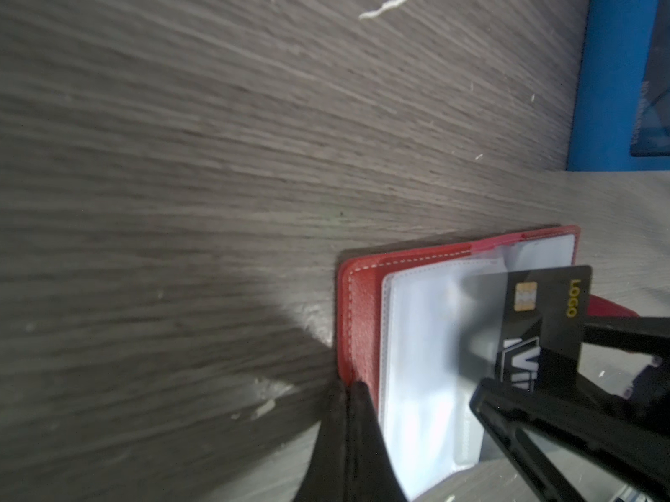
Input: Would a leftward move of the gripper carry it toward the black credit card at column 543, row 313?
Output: No
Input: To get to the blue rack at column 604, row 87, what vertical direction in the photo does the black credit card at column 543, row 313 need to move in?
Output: Up
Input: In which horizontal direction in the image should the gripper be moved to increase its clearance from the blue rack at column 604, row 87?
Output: Left
